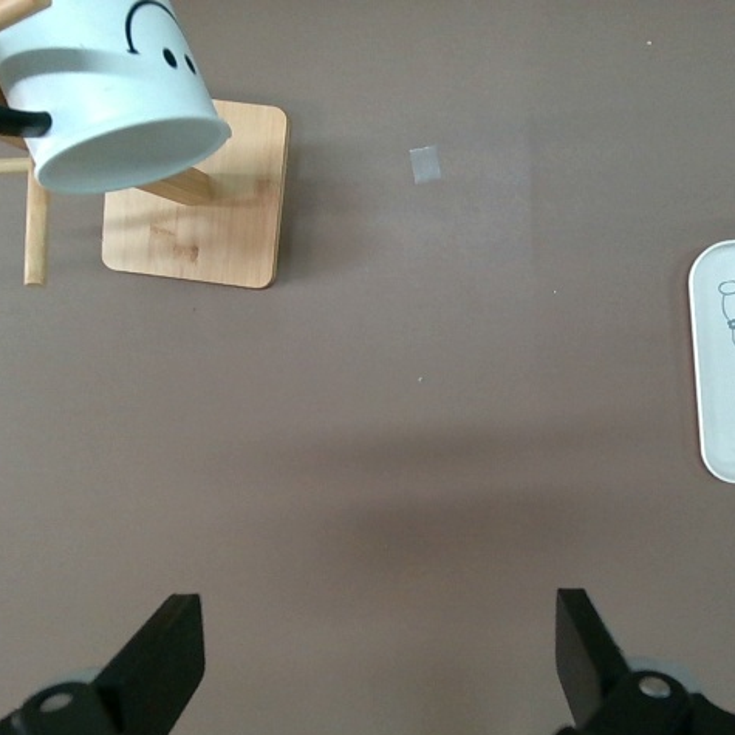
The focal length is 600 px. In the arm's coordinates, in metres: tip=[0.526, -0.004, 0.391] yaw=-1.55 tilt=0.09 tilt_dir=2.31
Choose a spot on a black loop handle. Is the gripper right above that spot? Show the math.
Black loop handle: pixel (2, 119)
Where the gripper would land: (438, 383)
Offset right in the image: about -0.164 m
Offset up in the image: about 0.157 m
Image right, in the arm's axes = (cos(yaw), sin(yaw)) = (cos(-1.55), sin(-1.55)) = (0.021, -1.000)
Image up, in the arm's axes = (-sin(yaw), cos(yaw)) = (1.000, 0.021)
Move = offset right * image right + offset up * image up = -0.164 * (0.021, -1.000) + 0.157 * (1.000, 0.021) = (0.154, 0.167) m
Target = tip + move = (0.526, -0.004) + (0.154, 0.167) = (0.680, 0.163) m
Length of the move = sqrt(0.154^2 + 0.167^2) = 0.227 m
Lined up (within 0.02 m)? 0.227 >= 0.02, so no
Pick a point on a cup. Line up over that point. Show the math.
Cup: pixel (98, 76)
Where the gripper would land: (438, 383)
Offset right in the image: about -0.132 m
Offset up in the image: about 0.179 m
Image right, in the arm's axes = (cos(yaw), sin(yaw)) = (cos(-1.55), sin(-1.55)) = (0.021, -1.000)
Image up, in the arm's axes = (-sin(yaw), cos(yaw)) = (1.000, 0.021)
Move = offset right * image right + offset up * image up = -0.132 * (0.021, -1.000) + 0.179 * (1.000, 0.021) = (0.176, 0.136) m
Target = tip + move = (0.526, -0.004) + (0.176, 0.136) = (0.702, 0.132) m
Length of the move = sqrt(0.176^2 + 0.136^2) = 0.222 m
Already lined up (within 0.02 m)? 0.222 >= 0.02, so no
